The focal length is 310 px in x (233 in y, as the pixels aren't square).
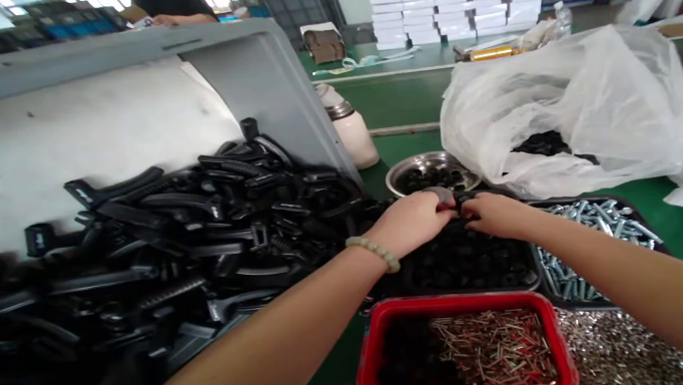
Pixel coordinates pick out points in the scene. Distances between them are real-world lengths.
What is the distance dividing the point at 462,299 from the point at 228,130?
52.5 centimetres

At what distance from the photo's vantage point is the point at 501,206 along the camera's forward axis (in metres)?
0.334

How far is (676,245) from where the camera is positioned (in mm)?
345

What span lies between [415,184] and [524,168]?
0.261 meters

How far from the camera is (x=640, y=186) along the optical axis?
44.9 centimetres

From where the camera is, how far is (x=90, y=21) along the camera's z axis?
7.368 metres

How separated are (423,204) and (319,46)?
6.123 feet

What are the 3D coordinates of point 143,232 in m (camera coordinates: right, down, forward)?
(-0.239, 0.067, 0.477)

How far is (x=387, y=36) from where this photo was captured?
183.8 centimetres

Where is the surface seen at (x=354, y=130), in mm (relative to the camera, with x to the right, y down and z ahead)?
(31, -175, 668)

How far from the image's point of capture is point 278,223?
455 millimetres

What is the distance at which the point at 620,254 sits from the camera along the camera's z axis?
210 mm

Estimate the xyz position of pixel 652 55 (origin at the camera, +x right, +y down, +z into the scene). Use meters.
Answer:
(0.440, -0.266, 0.338)

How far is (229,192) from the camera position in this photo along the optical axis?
1.654 ft

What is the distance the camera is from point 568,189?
0.363 metres

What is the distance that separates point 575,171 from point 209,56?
0.565m

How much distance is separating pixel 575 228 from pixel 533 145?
35.6cm
